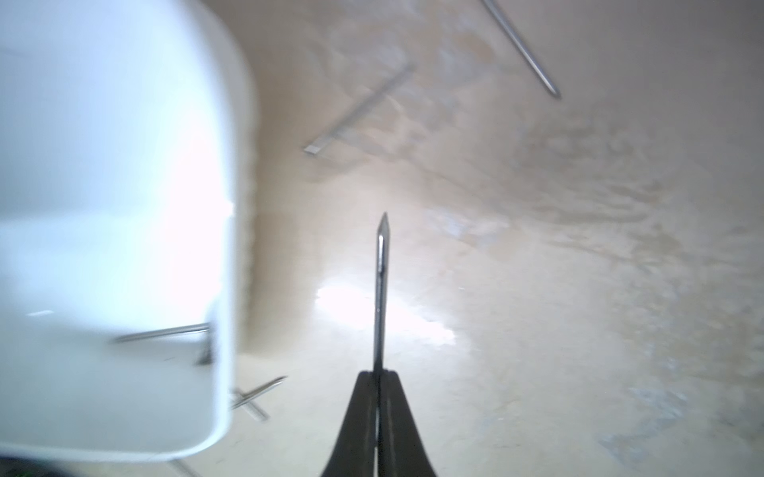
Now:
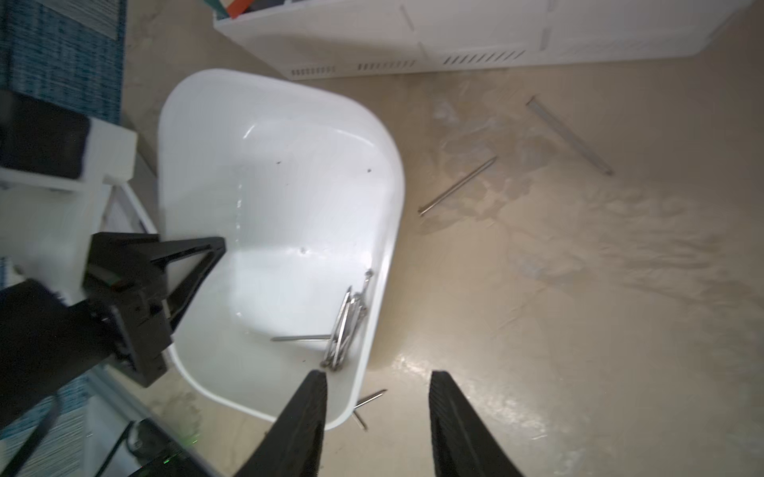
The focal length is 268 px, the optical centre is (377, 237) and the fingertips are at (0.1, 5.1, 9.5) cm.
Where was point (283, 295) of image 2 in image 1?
[102, 279]
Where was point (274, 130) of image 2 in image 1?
out of view
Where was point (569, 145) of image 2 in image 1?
[510, 49]
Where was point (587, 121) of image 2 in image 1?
[537, 8]
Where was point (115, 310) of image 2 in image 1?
out of view
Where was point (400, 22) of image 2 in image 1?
out of view
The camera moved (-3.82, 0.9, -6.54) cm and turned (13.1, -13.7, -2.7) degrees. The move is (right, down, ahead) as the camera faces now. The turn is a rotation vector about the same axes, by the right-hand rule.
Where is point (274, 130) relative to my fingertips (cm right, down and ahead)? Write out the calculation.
In image 1: out of view, so can't triangulate
Estimated depth ≈ 23.0 cm
Right of the camera ≈ -8.8 cm
Down from the camera ≈ -8.5 cm
Offset = (right, down, depth) − fingertips = (-8.8, -8.5, 23.0) − (0.1, 5.1, 9.5) = (-8.9, -13.6, 13.5) cm
Would the fingertips close on that exact spot? no
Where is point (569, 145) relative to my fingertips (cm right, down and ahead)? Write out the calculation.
In image 1: (510, 49)
Lens distortion: small
Corrected for the turn = (510, 49) rotated by (-13.1, 13.7, 2.7) degrees = (585, 116)
Shift in y = 116 − 145 = -29 px
Pixels from centre = 116 − 237 = -121 px
Depth = (focal length × move down − pixels from centre × move ahead) ÷ shift = (268 × 0.9 − (-121) × (-6.54)) ÷ (-29) = (241.2 − 791.34) ÷ (-29) = -550.14 ÷ (-29) = 19.0 cm
Right of the camera ≈ 13.6 cm
Down from the camera ≈ -6.1 cm
Offset = (right, down, depth) − fingertips = (13.6, -6.1, 19.0) − (0.1, 5.1, 9.5) = (13.5, -11.2, 9.5) cm
Would the fingertips close on that exact spot? no
